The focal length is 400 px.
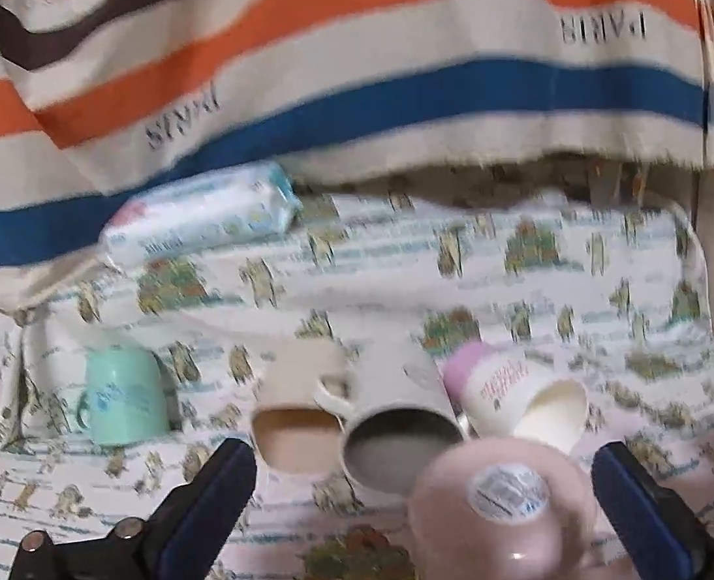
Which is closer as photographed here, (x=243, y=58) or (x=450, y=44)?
(x=450, y=44)

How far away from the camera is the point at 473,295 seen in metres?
0.433

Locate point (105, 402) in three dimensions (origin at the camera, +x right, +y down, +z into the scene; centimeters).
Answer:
(-24.5, 9.8, 31.8)

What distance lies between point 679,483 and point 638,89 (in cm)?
40.5

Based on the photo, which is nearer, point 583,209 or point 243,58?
point 243,58

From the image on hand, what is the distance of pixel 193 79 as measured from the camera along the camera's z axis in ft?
1.326

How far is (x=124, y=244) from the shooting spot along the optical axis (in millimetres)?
360

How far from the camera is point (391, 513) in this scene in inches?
9.49

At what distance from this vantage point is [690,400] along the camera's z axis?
285mm

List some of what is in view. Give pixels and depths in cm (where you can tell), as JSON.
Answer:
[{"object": "wipes pack", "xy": [201, 221], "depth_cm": 36.8}, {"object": "beige mug", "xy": [299, 413]}, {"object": "white-and-pink cup", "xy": [515, 400], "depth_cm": 24.0}, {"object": "mint cup", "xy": [123, 394], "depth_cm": 32.7}, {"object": "white mug", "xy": [397, 433], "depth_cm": 31.3}, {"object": "pink cup", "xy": [498, 544], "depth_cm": 11.7}]

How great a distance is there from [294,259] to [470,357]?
0.193m

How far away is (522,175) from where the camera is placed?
0.559 meters

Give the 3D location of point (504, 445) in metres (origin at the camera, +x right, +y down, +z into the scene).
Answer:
(0.067, 0.072, 0.167)

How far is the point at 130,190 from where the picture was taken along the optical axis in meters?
0.435

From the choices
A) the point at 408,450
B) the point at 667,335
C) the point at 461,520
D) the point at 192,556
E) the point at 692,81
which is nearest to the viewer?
the point at 192,556

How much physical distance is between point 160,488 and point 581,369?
0.425 metres

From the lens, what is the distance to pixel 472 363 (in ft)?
0.998

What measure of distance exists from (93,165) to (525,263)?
52.6cm
